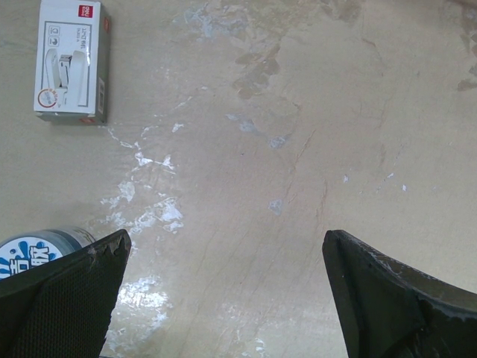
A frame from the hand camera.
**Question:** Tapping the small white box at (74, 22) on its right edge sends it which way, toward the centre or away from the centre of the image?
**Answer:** Away from the centre.

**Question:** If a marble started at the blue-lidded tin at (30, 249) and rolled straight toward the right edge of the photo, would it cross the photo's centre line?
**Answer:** Yes.

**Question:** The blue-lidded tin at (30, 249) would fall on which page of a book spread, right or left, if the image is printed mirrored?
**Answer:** Right.

